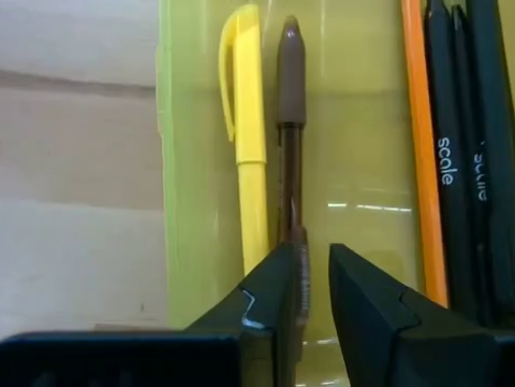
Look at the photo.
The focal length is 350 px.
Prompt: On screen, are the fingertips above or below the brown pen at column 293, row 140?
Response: Below

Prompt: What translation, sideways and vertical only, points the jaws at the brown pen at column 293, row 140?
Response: 0.5 cm left, 3.1 cm up

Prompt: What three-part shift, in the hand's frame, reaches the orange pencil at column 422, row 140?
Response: 4.6 cm right, 3.0 cm up, 4.0 cm forward

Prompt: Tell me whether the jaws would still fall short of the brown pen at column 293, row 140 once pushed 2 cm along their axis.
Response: Yes

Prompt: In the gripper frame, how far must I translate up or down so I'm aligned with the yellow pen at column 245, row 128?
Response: 3.5 cm up

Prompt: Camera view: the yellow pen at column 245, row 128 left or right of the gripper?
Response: Left

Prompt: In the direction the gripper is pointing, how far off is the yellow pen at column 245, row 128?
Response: 3.3 cm

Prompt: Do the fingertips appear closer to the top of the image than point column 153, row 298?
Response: Yes

